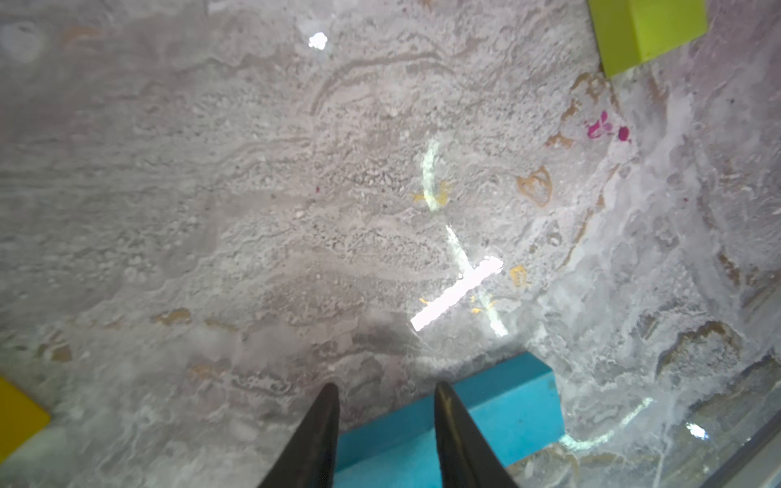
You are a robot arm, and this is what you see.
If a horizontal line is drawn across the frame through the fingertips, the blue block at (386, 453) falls below it.
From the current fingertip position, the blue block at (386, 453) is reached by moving 0 millimeters left, 16 millimeters down and 9 millimeters back.
